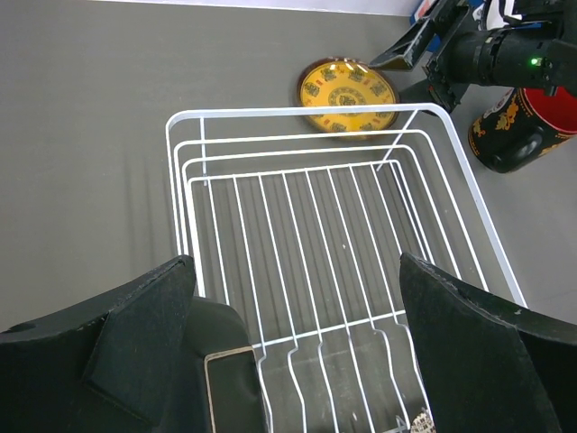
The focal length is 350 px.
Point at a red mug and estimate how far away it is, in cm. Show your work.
Location: (518, 126)
Edges: (506, 93), (542, 154)
Size in pixels = sqrt((542 - 506)^2 + (154 - 93)^2) = 71 px
Physical size ≈ 9.8 cm
Distance from the camera = focal length * physical size / size in pixels = 350 * 9.8 / 71 = 48.3 cm
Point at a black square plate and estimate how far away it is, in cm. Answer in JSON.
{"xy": [230, 389], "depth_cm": 22.7}
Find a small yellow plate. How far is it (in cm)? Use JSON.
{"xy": [347, 95], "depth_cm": 52.6}
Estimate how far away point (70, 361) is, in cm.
6.9
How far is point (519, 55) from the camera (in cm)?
34.0
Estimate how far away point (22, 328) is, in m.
0.07
